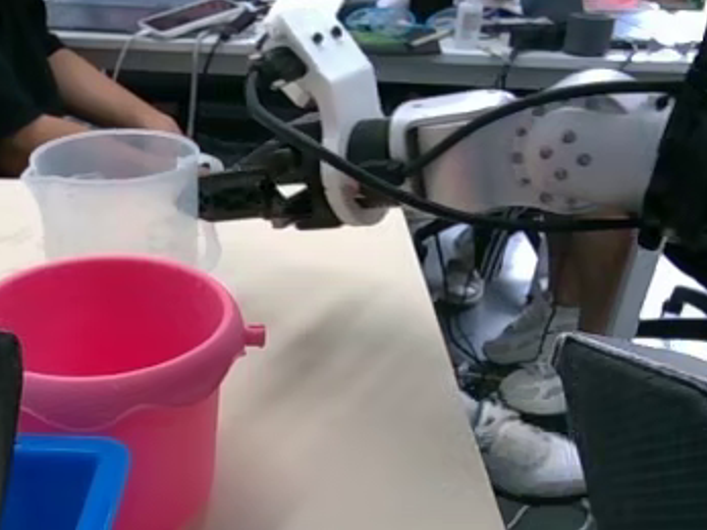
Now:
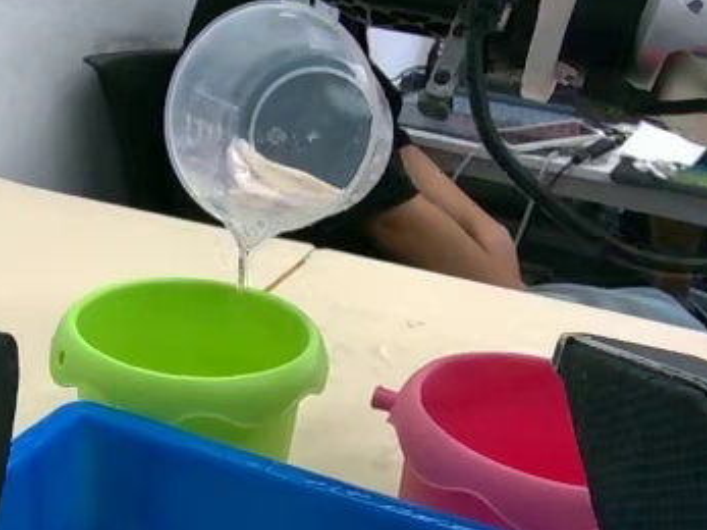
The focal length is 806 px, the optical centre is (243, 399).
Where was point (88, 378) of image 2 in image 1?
out of view
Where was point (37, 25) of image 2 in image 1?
out of view
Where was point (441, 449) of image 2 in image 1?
out of view
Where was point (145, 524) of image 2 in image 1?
out of view
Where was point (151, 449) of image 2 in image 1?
out of view
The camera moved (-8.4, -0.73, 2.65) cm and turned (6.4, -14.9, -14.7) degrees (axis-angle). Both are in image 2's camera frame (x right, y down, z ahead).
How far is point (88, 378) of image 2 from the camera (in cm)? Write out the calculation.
Match in image 1: out of view, so can't triangulate
Depth by eye ≈ 30.6 cm
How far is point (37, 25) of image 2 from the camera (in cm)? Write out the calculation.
Match in image 1: out of view, so can't triangulate
Depth by eye ≈ 88.6 cm
